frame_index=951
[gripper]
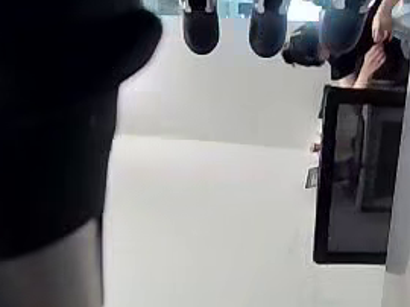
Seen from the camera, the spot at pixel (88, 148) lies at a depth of 0.07 metres.
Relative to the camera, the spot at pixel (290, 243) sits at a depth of 1.29 metres.
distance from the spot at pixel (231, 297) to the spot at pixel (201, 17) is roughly 1.02 metres
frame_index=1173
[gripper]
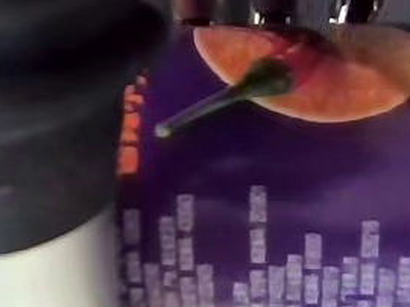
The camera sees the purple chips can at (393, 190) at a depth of 0.08 metres.
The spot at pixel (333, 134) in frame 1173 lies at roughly 0.08 metres from the camera.
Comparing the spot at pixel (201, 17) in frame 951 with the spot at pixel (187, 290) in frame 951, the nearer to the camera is the spot at pixel (201, 17) in frame 951.
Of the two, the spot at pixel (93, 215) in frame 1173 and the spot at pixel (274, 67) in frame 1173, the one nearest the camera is the spot at pixel (93, 215) in frame 1173.
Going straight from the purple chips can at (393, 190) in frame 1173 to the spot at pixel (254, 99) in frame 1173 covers 0.03 metres.
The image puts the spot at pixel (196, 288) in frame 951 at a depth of 1.15 metres.
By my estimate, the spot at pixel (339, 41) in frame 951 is 0.20 metres from the camera.
